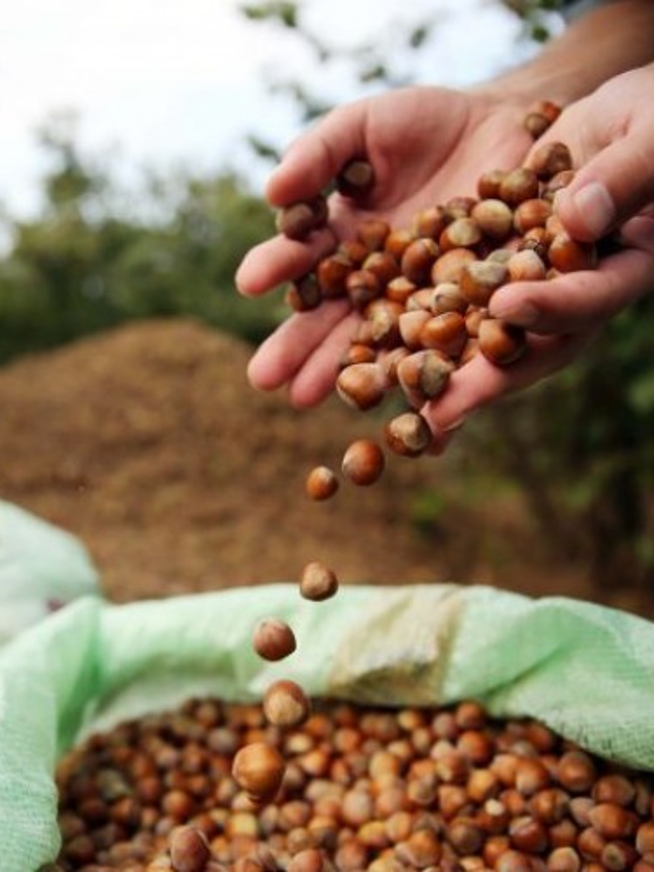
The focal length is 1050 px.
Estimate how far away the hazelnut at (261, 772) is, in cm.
45.2
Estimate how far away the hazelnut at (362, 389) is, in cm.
46.6
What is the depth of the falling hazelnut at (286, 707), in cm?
45.6
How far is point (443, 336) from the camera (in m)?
0.457
